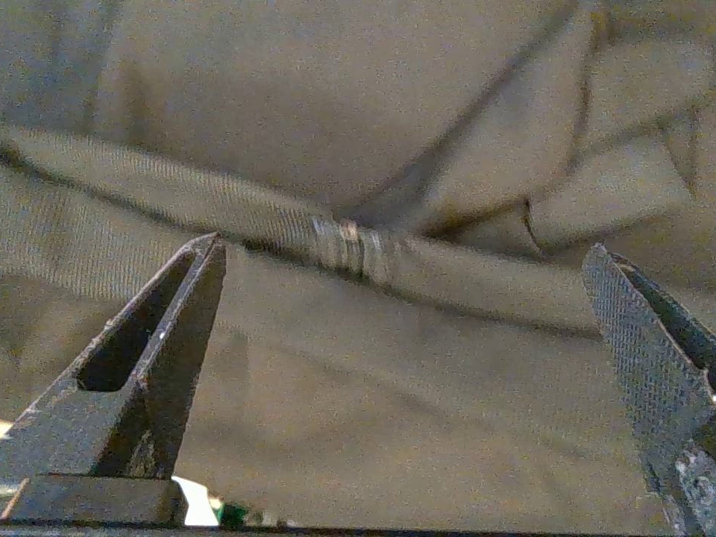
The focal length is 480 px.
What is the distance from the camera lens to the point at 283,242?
0.675 feet

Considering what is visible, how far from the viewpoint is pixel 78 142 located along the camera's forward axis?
219 millimetres

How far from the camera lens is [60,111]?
22.8 centimetres

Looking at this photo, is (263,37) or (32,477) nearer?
(32,477)

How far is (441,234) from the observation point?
20.1cm

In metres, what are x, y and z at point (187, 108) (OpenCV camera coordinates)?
(-0.073, -0.069, 0.208)

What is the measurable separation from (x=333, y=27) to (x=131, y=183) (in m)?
0.108

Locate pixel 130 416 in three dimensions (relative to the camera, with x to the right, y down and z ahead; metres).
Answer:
(-0.034, 0.022, 0.072)

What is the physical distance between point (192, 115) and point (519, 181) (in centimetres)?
13.9

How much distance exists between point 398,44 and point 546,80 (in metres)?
0.059

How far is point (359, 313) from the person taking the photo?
0.209 metres

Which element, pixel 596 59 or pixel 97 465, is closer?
pixel 97 465

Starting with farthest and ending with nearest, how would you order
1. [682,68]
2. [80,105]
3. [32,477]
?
[80,105]
[682,68]
[32,477]

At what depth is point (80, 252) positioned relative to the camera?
22.6 cm

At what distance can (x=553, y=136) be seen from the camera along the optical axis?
0.170 metres

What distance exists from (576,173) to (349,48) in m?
0.102

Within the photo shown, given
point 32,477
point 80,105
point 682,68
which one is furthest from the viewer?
point 80,105

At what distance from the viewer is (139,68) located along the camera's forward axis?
209 mm

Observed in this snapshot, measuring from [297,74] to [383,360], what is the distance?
4.91 inches

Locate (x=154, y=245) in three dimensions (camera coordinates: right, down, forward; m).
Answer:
(-0.090, -0.010, 0.214)

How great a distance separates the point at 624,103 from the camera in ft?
0.531

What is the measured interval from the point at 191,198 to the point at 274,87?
0.190 feet
